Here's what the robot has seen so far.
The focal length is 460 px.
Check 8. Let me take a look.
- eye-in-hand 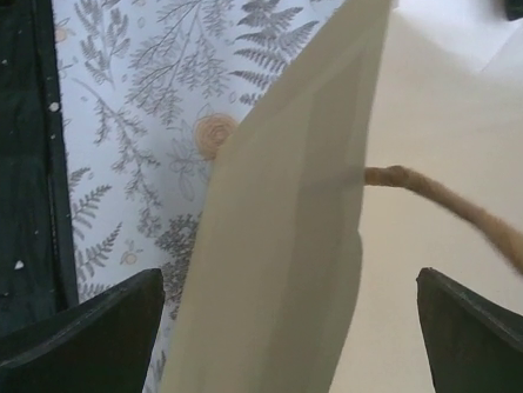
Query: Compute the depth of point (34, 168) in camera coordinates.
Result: 0.345 m
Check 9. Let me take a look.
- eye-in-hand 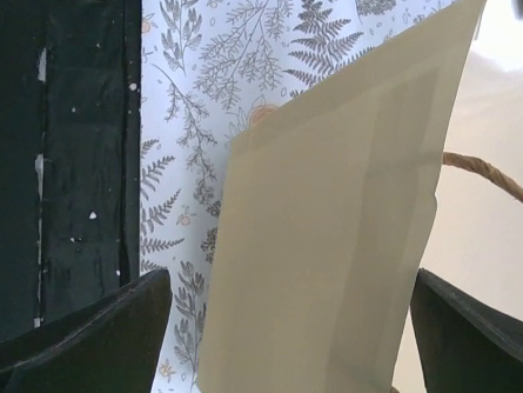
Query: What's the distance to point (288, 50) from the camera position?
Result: 0.447 m
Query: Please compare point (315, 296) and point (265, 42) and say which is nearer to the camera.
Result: Point (315, 296)
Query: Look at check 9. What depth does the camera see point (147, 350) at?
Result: 0.126 m
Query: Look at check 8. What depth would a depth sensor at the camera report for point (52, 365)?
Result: 0.083 m
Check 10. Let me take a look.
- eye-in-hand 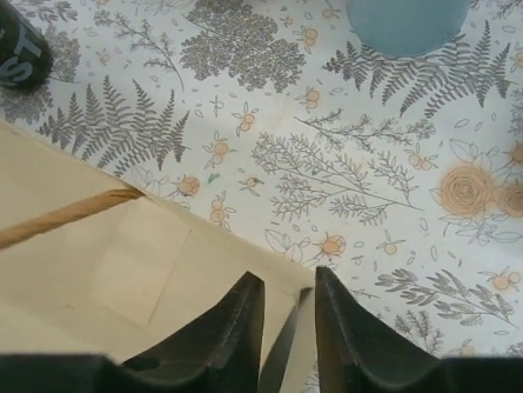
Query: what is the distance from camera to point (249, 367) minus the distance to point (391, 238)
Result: -0.273 m
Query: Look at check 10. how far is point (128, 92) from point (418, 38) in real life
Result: 0.270 m
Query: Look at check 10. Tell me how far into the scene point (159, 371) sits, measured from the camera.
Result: 0.070 m
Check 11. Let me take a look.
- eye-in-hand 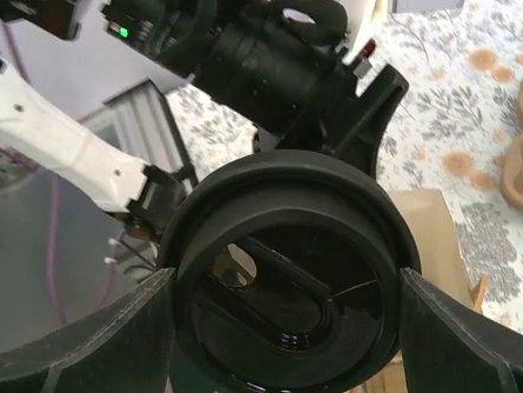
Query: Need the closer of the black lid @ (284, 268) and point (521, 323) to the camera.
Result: The black lid @ (284, 268)
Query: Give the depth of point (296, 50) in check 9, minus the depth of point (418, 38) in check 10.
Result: 0.074 m
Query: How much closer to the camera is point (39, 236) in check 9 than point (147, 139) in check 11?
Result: 0.409 m
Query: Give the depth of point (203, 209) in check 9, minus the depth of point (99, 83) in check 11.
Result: -0.408 m
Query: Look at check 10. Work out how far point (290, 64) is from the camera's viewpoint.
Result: 0.424 m
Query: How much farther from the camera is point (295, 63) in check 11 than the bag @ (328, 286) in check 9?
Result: 0.069 m
